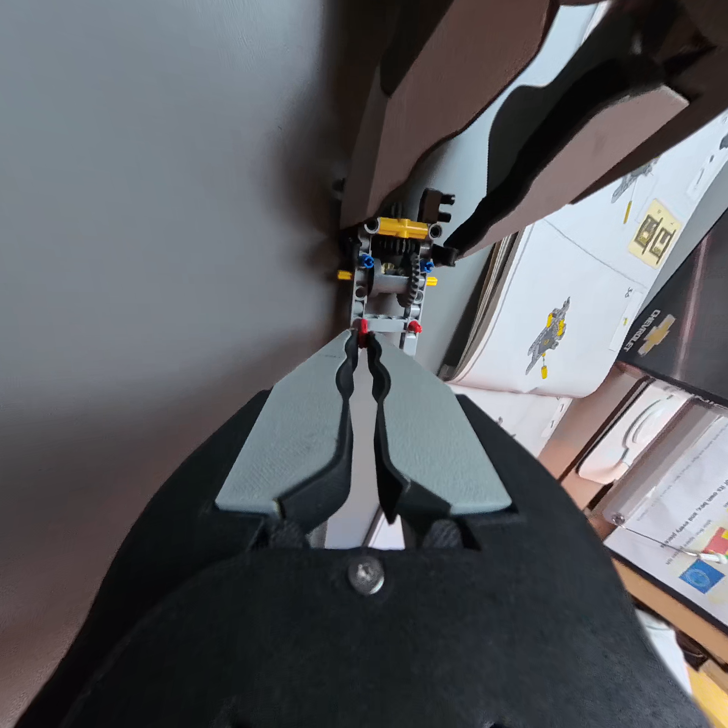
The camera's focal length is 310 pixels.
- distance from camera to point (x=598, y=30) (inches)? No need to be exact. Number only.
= 4
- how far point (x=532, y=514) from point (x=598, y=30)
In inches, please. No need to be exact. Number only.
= 6
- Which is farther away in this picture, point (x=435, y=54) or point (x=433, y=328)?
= point (x=433, y=328)
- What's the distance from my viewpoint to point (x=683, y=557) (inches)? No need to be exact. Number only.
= 13
